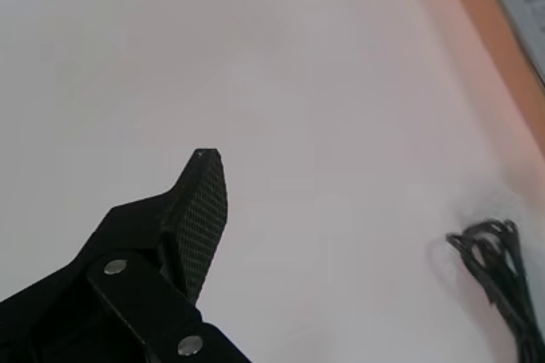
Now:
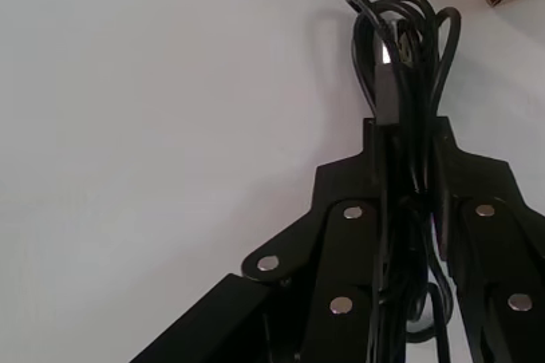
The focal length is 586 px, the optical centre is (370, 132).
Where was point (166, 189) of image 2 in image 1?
[402, 321]
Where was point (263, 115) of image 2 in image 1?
[449, 281]
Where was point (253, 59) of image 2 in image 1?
[443, 250]
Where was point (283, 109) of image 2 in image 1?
[460, 277]
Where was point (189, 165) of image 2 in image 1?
[413, 308]
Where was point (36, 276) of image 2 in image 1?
out of view
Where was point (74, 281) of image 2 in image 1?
out of view
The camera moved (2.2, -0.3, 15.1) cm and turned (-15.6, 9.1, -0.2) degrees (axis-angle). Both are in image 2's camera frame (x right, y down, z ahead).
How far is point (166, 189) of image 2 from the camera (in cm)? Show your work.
Match in image 1: (402, 321)
Lens distortion: small
Corrected for the turn = (402, 321) rotated by (15.6, -9.1, 0.2) degrees = (308, 155)
Shift in x = 308 - 166 = 142 px
Pixels from centre = 308 - 370 = -62 px
Depth = (focal length * move right - pixels from centre * move ahead) / shift = (586 * 2.2 - (-62) * 15.1) / 142 = (1289.2 - (-936.2)) / 142 = 2225.4 / 142 = 15.7 cm
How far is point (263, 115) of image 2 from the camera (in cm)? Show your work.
Match in image 1: (449, 281)
Lens distortion: small
Corrected for the turn = (449, 281) rotated by (15.6, -9.1, 0.2) degrees = (354, 118)
Shift in x = 354 - 263 = 91 px
Pixels from centre = 354 - 370 = -16 px
Depth = (focal length * move right - pixels from centre * move ahead) / shift = (586 * 2.2 - (-16) * 15.1) / 91 = (1289.2 - (-241.6)) / 91 = 1530.8 / 91 = 16.8 cm
